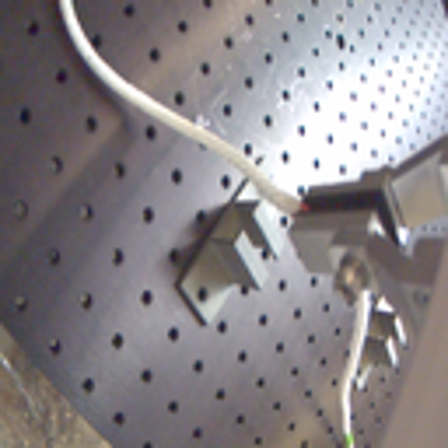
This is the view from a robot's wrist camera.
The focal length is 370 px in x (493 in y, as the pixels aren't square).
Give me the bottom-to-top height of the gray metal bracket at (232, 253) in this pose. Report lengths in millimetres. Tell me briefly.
The gray metal bracket at (232, 253) stands 30 millimeters high.
